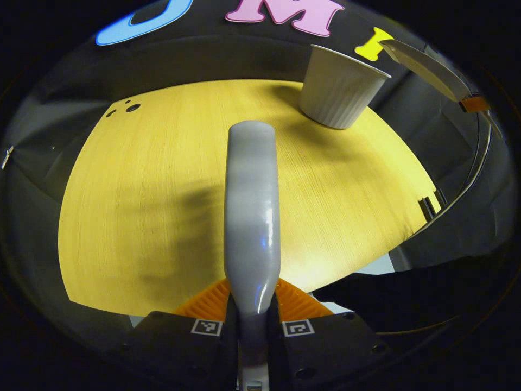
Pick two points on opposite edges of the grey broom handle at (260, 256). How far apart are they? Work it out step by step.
Actual span ≈ 3.5 cm
Edge pixels: (224, 256), (280, 256)
Span in the image = 280 - 224 = 56 px
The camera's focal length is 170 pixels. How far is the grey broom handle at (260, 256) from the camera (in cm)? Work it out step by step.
Depth = focal length · actual span / span in the image = 170 · 3.5 / 56 = 10.6 cm
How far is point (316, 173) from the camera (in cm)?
32.2
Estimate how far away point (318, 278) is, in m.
0.23
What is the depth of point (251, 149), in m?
0.12
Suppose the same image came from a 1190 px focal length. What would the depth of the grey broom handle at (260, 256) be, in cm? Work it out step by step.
Depth = focal length · actual span / span in the image = 1190 · 3.5 / 56 = 74.4 cm
